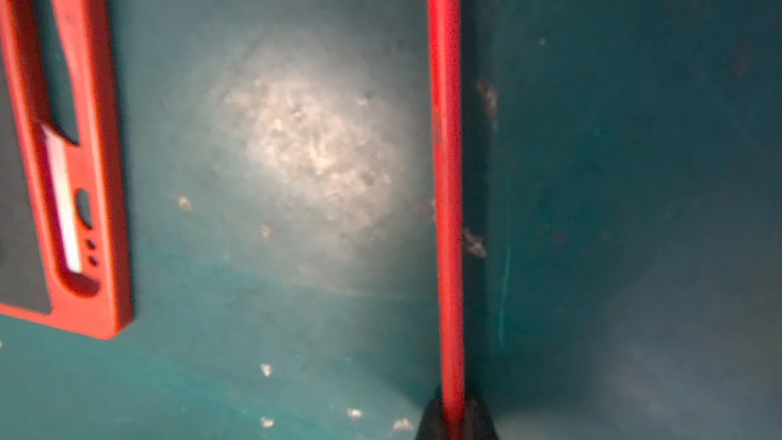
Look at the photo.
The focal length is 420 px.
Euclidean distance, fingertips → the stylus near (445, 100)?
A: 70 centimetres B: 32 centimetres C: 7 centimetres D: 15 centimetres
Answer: C
